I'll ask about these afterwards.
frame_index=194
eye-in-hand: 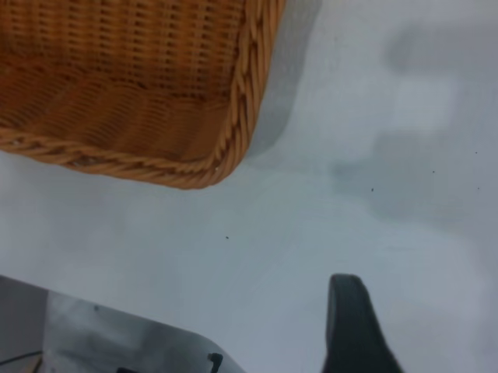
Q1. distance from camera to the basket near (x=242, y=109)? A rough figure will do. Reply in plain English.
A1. That's 23 cm.

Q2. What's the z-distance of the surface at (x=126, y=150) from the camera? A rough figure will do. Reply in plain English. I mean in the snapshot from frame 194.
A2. The depth is 26 cm.

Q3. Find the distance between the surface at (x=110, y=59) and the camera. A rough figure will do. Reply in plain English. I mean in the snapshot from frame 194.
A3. Estimated at 31 cm.

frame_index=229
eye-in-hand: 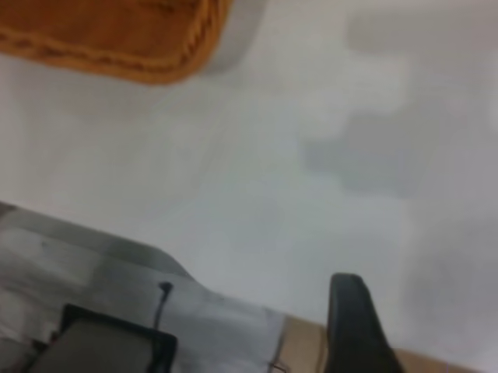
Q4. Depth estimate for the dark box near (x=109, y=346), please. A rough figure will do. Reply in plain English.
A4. 70 cm or so.

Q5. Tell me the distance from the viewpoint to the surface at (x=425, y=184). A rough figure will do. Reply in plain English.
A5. Approximately 33 cm.

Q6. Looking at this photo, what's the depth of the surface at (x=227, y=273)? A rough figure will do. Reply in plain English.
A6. Somewhere near 38 cm.

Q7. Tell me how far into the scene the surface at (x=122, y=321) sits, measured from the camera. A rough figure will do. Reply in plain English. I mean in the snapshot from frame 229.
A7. Around 73 cm.

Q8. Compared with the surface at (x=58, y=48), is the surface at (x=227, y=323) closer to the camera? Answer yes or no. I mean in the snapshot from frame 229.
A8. no

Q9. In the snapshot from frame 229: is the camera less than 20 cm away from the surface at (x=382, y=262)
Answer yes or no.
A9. no

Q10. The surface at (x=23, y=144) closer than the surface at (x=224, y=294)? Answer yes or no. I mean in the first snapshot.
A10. yes

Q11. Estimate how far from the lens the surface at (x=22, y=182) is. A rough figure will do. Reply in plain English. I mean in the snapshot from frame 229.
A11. Its depth is about 38 cm.

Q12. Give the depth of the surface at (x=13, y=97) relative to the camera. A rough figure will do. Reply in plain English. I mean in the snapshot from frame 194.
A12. I'd estimate 29 cm.

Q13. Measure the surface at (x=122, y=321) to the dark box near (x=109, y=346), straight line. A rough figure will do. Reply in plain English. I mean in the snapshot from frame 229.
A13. Estimated: 4 cm.

